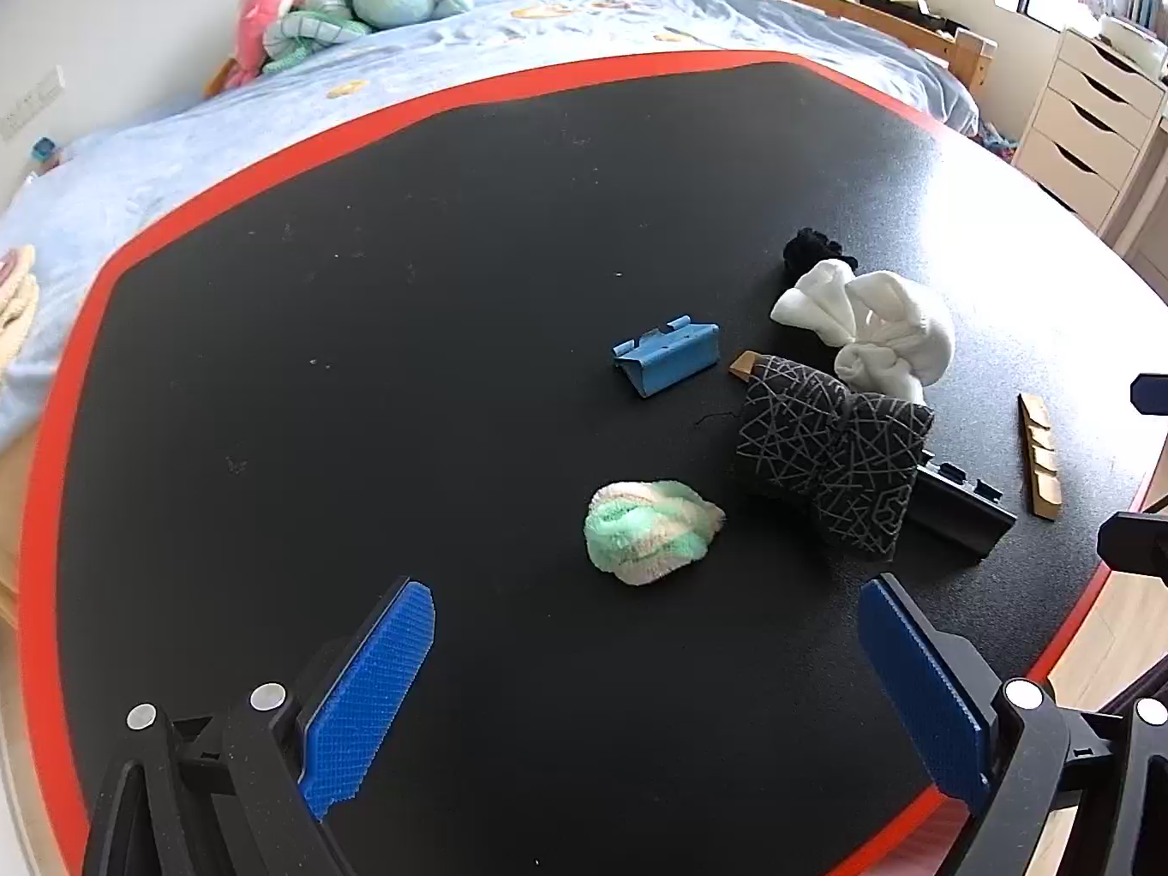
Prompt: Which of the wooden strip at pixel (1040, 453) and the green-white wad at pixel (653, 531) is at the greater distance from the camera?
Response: The wooden strip.

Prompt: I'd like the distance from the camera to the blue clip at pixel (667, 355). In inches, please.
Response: 6.6in.

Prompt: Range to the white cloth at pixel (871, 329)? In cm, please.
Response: 15.3cm.

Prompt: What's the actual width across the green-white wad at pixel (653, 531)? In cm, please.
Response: 2.5cm.

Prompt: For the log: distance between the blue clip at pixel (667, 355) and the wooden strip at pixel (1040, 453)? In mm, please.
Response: 148mm.

